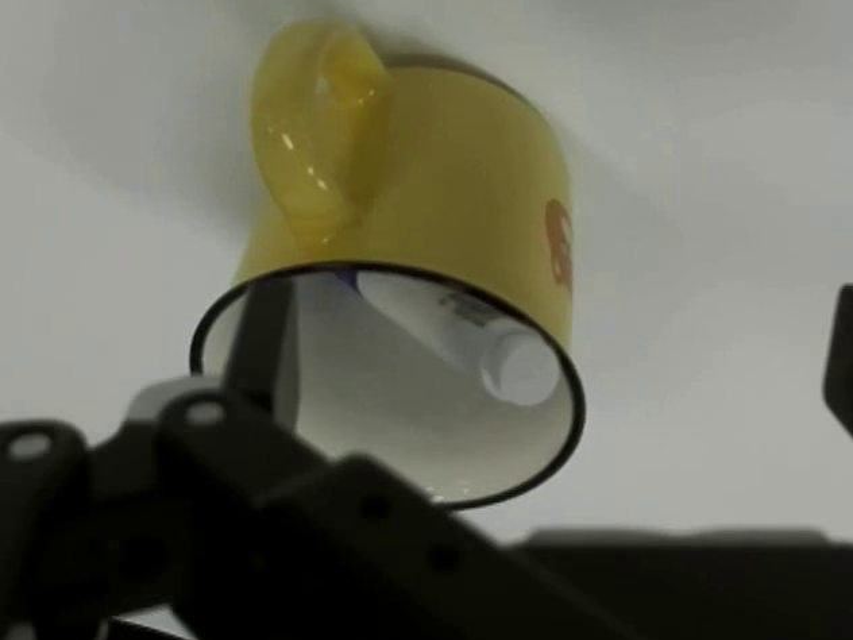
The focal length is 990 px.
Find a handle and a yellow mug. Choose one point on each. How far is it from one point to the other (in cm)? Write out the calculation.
Handle: at (315, 145), depth ~ 21.7 cm
Yellow mug: at (410, 230), depth ~ 21.6 cm
Offset in the image plane ~ 2.8 cm
Depth offset = 21.7 - 21.6 = 0.1 cm
Distance = sqrt(offset in the image plane**2 + depth offset**2) = sqrt(2.8**2 + 0.1**2) = 2.8 cm
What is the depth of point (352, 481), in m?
0.095
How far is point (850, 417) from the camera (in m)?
0.153
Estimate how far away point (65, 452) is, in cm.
10.7
